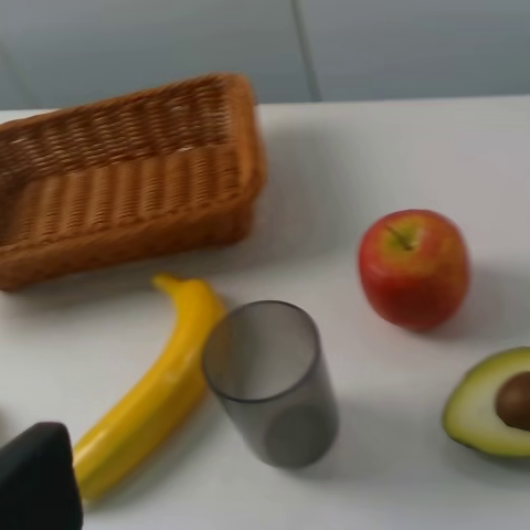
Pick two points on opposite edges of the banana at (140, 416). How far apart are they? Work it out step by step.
Real span ~ 16.3 cm
Endpoints: (105, 491), (205, 283)
Span in the image = sqrt((205 - 105)**2 + (491 - 283)**2) = 231 px
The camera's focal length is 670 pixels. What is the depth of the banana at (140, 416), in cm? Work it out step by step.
Distance = focal length * real span / span in the image = 670 * 16.3 / 231 = 47.3 cm
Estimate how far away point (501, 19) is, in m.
0.716
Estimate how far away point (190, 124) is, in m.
0.669
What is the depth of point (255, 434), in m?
0.393
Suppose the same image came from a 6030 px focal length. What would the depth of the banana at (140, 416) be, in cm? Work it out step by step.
Distance = focal length * real span / span in the image = 6030 * 16.3 / 231 = 425.5 cm
